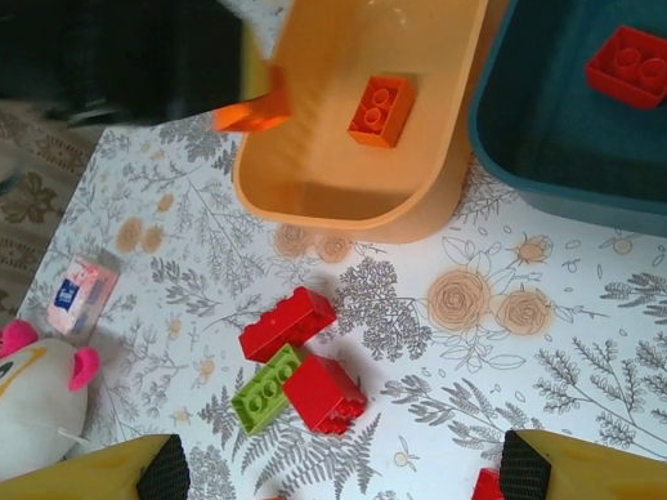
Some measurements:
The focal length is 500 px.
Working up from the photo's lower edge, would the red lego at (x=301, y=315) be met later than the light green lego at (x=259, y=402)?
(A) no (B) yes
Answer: (B)
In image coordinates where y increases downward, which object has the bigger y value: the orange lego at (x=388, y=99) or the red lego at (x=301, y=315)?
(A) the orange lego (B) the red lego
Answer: (B)
